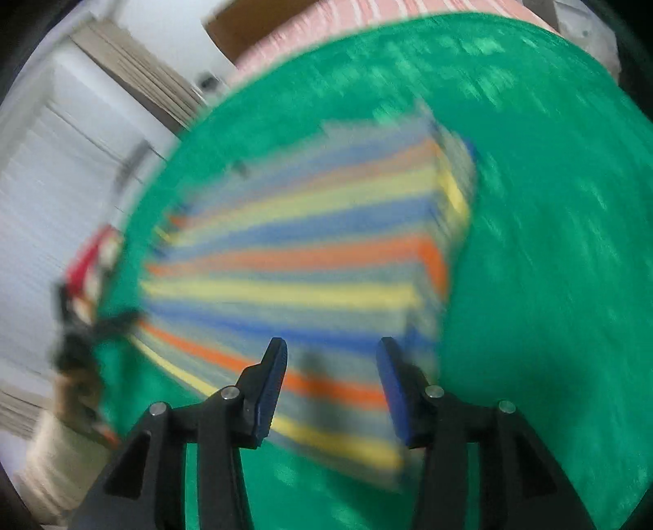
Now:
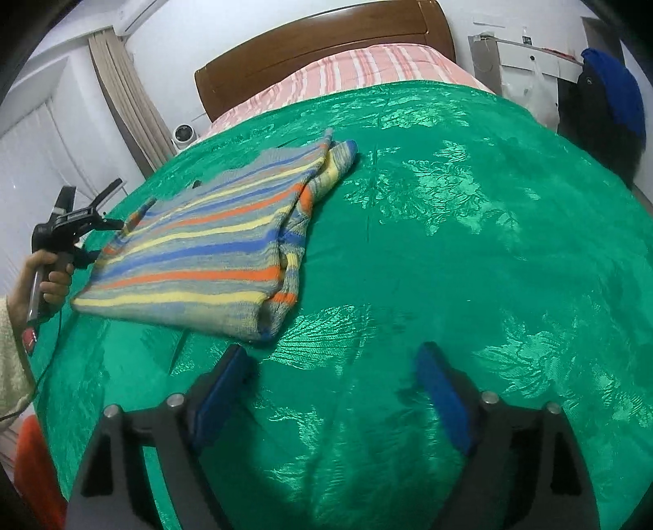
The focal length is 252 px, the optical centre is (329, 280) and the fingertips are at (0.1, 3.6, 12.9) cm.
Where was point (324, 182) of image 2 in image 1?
[453, 225]
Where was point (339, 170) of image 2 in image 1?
[467, 201]
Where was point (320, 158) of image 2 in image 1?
[438, 172]
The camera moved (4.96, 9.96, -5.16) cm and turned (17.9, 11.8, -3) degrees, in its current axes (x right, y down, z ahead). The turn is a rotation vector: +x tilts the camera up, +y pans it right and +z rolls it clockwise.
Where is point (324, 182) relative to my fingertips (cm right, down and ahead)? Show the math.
In image 1: (453, 225)
Lens distortion: large, but it mostly cancels out here
With the camera's turn undone = (453, 225) rotated by (-17.9, -11.8, 3) degrees = (393, 311)
Disparity in y = 311 - 182 = 129 px
Pixels from centre = 311 - 280 = 31 px
Depth = (focal length * move down - pixels from centre * move ahead) / disparity = (252 * 9.96 - 31 * (-5.16)) / 129 = (2509.92 - (-159.96)) / 129 = 2669.88 / 129 = 20.7 cm
Right of the camera ~ -0.4 cm
Down from the camera ~ -8.6 cm
From the fingertips = (right, down, depth) - fingertips = (-0.4, -8.6, 20.7) - (0.1, 3.6, 12.9) = (-0.5, -12.2, 7.8) cm
Would the fingertips close on that exact spot? no
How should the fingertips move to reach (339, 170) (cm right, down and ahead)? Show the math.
In image 1: (467, 201)
Lens distortion: large, but it mostly cancels out here
With the camera's turn undone = (467, 201) rotated by (-17.9, -11.8, 3) degrees = (403, 290)
Disparity in y = 290 - 170 = 120 px
Pixels from centre = 290 - 280 = 10 px
Depth = (focal length * move down - pixels from centre * move ahead) / disparity = (252 * 9.96 - 10 * (-5.16)) / 120 = (2509.92 - (-51.6)) / 120 = 2561.52 / 120 = 21.3 cm
Right of the camera ~ 0.9 cm
Down from the camera ~ -10.0 cm
From the fingertips = (right, down, depth) - fingertips = (0.9, -10.0, 21.3) - (0.1, 3.6, 12.9) = (0.8, -13.6, 8.4) cm
Would the fingertips close on that exact spot? no
